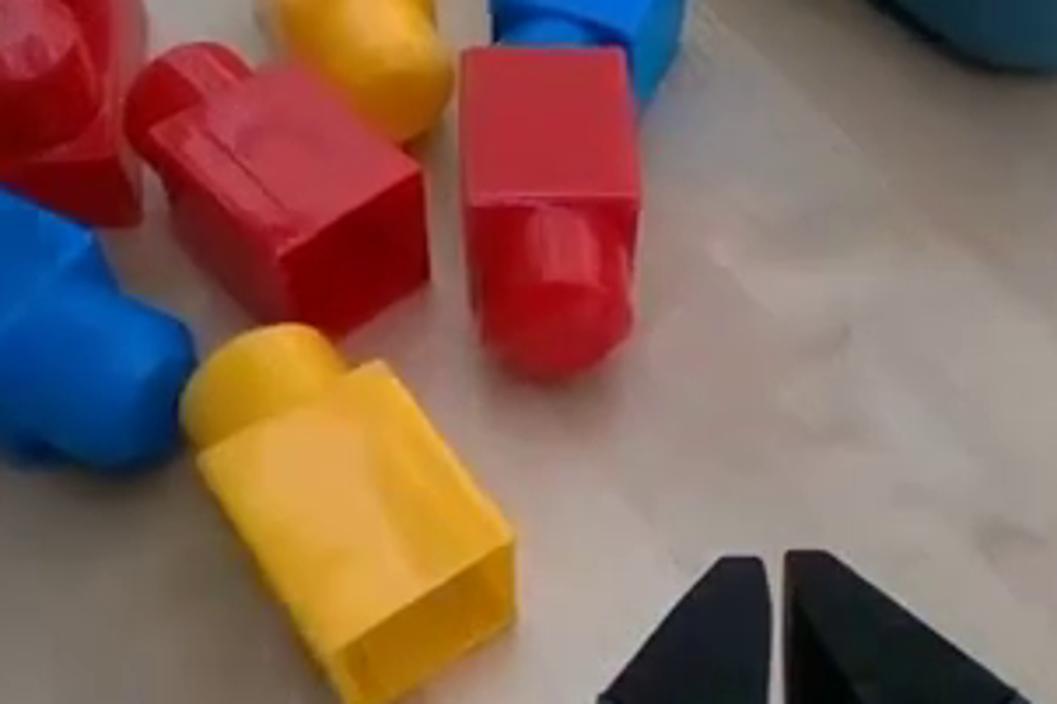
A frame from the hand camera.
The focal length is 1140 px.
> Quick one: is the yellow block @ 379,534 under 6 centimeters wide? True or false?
true
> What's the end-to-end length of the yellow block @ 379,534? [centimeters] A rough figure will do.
6 centimeters
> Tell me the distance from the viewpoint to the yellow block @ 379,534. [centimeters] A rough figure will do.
16 centimeters
